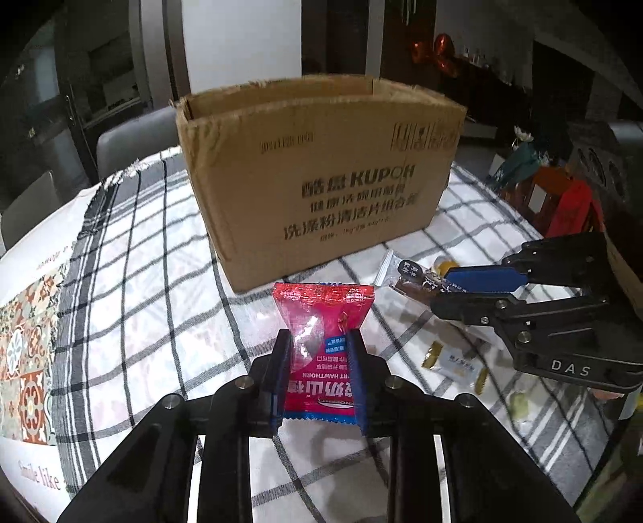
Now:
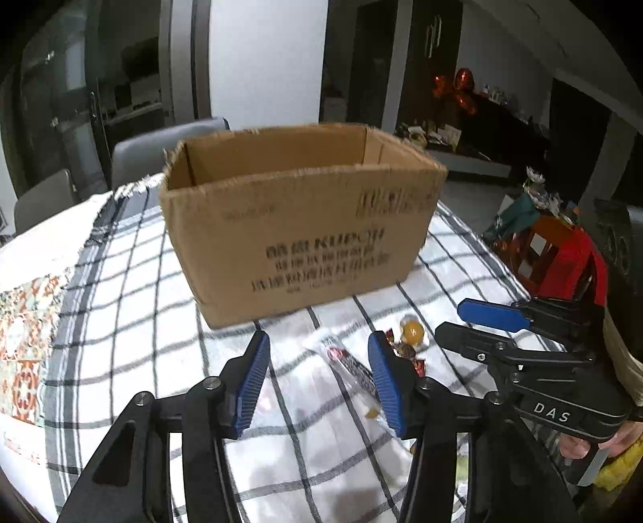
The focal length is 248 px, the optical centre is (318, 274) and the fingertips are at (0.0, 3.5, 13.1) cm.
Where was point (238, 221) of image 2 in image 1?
[274, 151]
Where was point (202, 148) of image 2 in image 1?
[204, 103]
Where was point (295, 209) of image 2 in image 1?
[334, 137]
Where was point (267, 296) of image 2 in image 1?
[299, 245]
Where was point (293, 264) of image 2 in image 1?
[329, 204]
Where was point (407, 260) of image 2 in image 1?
[433, 202]
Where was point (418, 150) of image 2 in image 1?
[431, 93]
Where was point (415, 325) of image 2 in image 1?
[451, 264]
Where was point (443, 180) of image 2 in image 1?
[463, 116]
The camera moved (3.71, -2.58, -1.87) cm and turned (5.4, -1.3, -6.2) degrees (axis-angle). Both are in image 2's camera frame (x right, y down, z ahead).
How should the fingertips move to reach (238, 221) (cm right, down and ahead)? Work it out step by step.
In image 1: (274, 151)
Lens distortion: large, but it has little effect on this depth
Without the rotation = (274, 151) rotated by (-5.4, 1.3, 6.2) degrees = (293, 176)
Disparity in x = 293 - 238 = 55 px
Pixels from centre = 293 - 318 = -25 px
Depth = (focal length * move right - pixels from centre * move ahead) / disparity = (248 * 3.71 - (-25) * (-1.87)) / 55 = (920.08 - 46.75) / 55 = 873.33 / 55 = 15.9 cm
Right of the camera ≈ -5.4 cm
Down from the camera ≈ -3.5 cm
Offset = (right, down, depth) - fingertips = (-5.4, -3.5, 15.9) - (0.0, 3.5, 13.1) = (-5.4, -7.0, 2.8) cm
Between the fingers? no
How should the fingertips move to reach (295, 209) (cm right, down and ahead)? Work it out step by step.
In image 1: (334, 137)
Lens distortion: large, but it has little effect on this depth
Without the rotation = (334, 137) rotated by (-5.4, 1.3, 6.2) degrees = (352, 168)
Disparity in x = 352 - 295 = 57 px
Pixels from centre = 352 - 318 = 34 px
Depth = (focal length * move right - pixels from centre * move ahead) / disparity = (248 * 3.71 - 34 * (-1.87)) / 57 = (920.08 - (-63.58)) / 57 = 983.66 / 57 = 17.3 cm
Right of the camera = (x - centre x) * depth / focal length = (295 - 318) * 17.3 / 248 = -1.6 cm
Down from the camera = (y - centre y) * depth / focal length = (209 - 274) * 17.3 / 248 = -4.5 cm
Offset = (right, down, depth) - fingertips = (-1.6, -4.5, 17.3) - (0.0, 3.5, 13.1) = (-1.6, -8.0, 4.2) cm
Between the fingers? no
